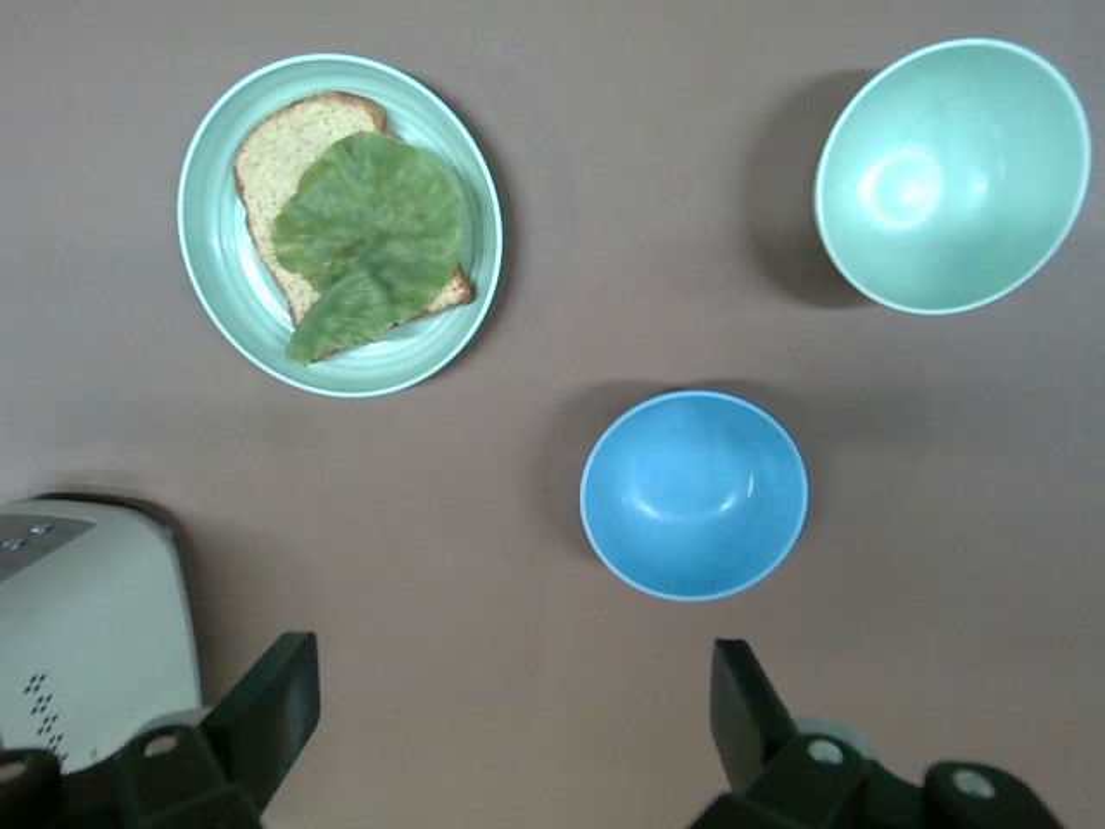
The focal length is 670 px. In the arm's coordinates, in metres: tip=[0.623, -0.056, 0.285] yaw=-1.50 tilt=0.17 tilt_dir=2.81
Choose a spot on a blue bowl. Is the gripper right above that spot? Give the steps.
Blue bowl: pixel (693, 493)
Spot straight below the gripper: (571, 409)
Offset right in the image: about 0.080 m
Offset up in the image: about -0.056 m
Image right, in the arm's axes = (cos(yaw), sin(yaw)) = (cos(-1.50), sin(-1.50)) = (0.071, -0.997)
Image up, in the arm's axes = (-sin(yaw), cos(yaw)) = (0.997, 0.071)
Move = offset right * image right + offset up * image up = 0.080 * (0.071, -0.997) + (-0.056) * (0.997, 0.071) = (-0.050, -0.084) m
Target = tip + move = (0.623, -0.056) + (-0.050, -0.084) = (0.573, -0.140) m
Distance to move = sqrt((-0.050)^2 + (-0.084)^2) = 0.098 m
Lined up (within 0.02 m)? 0.098 >= 0.02, so no
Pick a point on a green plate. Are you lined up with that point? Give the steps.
Green plate: pixel (232, 284)
Spot straight below the gripper: (571, 409)
Offset right in the image: about -0.213 m
Offset up in the image: about 0.087 m
Image right, in the arm's axes = (cos(yaw), sin(yaw)) = (cos(-1.50), sin(-1.50)) = (0.071, -0.997)
Image up, in the arm's axes = (-sin(yaw), cos(yaw)) = (0.997, 0.071)
Move = offset right * image right + offset up * image up = -0.213 * (0.071, -0.997) + 0.087 * (0.997, 0.071) = (0.072, 0.219) m
Target = tip + move = (0.623, -0.056) + (0.072, 0.219) = (0.695, 0.163) m
Distance to move = sqrt(0.072^2 + 0.219^2) = 0.231 m
Lined up (within 0.02 m)? 0.231 >= 0.02, so no
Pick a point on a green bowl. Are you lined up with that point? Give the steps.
Green bowl: pixel (953, 171)
Spot straight below the gripper: (571, 409)
Offset right in the image: about 0.223 m
Offset up in the image: about 0.142 m
Image right, in the arm's axes = (cos(yaw), sin(yaw)) = (cos(-1.50), sin(-1.50)) = (0.071, -0.997)
Image up, in the arm's axes = (-sin(yaw), cos(yaw)) = (0.997, 0.071)
Move = offset right * image right + offset up * image up = 0.223 * (0.071, -0.997) + 0.142 * (0.997, 0.071) = (0.157, -0.212) m
Target = tip + move = (0.623, -0.056) + (0.157, -0.212) = (0.780, -0.268) m
Distance to move = sqrt(0.157^2 + (-0.212)^2) = 0.264 m
Lined up (within 0.02 m)? 0.264 >= 0.02, so no
